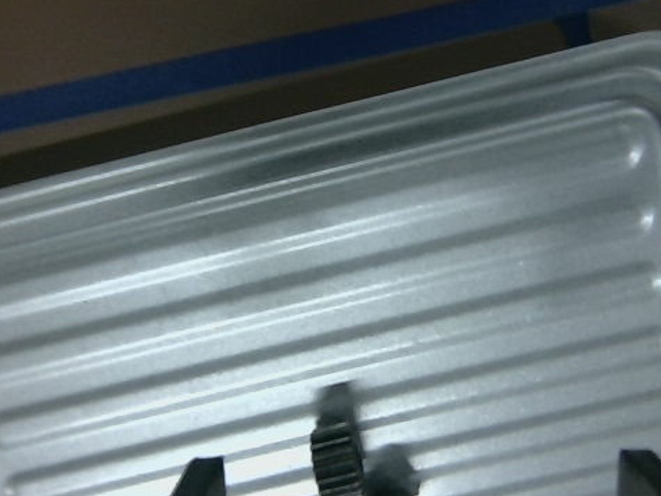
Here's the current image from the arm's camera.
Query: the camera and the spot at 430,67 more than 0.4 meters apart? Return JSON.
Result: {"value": false}
